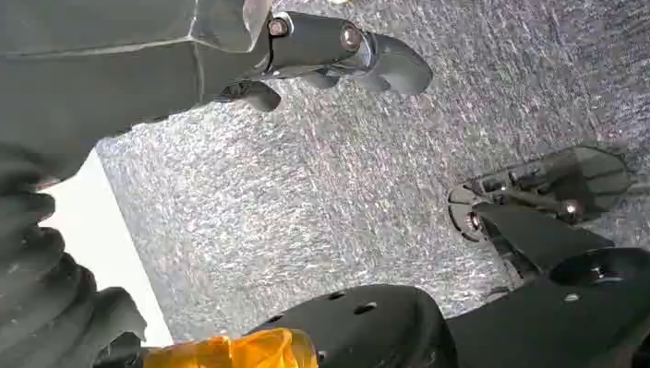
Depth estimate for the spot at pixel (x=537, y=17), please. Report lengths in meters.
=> 0.236 meters
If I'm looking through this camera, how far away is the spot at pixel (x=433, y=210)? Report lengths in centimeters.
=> 30.9 centimeters
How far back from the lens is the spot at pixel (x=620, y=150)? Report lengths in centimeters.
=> 22.9 centimeters
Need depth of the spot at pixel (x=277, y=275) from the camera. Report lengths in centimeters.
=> 44.9 centimeters
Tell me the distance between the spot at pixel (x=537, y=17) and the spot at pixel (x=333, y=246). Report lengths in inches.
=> 9.7 inches
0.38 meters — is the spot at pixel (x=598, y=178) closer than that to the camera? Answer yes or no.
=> yes
